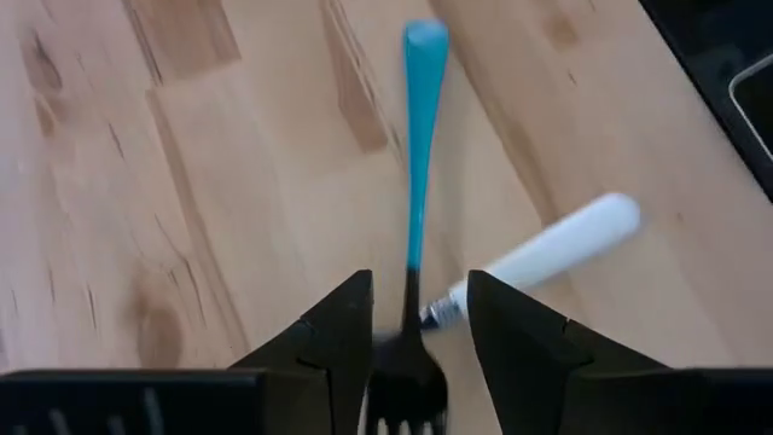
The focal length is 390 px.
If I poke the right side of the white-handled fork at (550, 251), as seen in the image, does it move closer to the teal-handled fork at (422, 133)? yes
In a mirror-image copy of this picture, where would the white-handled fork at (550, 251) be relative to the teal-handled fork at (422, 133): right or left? left
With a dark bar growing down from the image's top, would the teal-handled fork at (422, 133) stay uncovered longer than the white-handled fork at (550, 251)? no
